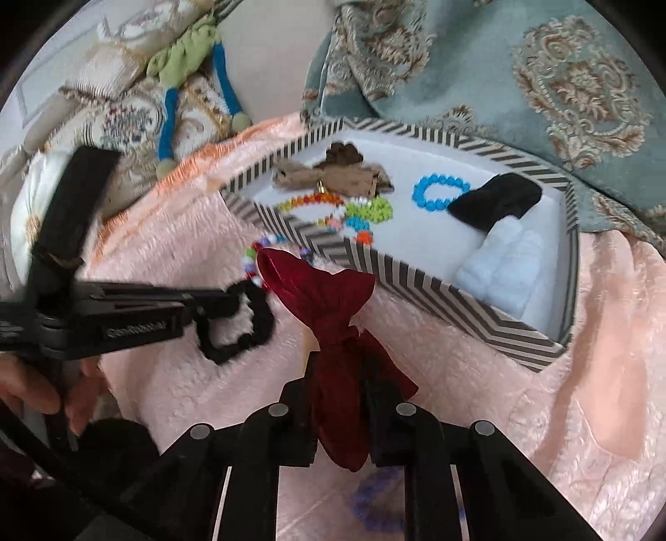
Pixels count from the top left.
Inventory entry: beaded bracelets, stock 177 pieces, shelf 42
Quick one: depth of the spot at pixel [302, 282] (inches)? 5.0
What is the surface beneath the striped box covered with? a pink, shiny fabric cover
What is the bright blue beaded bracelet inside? the box with striped edges
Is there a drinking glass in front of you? No, there is no drinking glass in view.
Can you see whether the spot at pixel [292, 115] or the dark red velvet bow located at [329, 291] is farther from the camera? spot at pixel [292, 115]
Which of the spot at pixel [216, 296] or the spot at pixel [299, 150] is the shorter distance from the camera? spot at pixel [216, 296]
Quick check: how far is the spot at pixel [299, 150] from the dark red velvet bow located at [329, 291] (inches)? 10.5
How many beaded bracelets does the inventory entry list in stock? 177 pieces
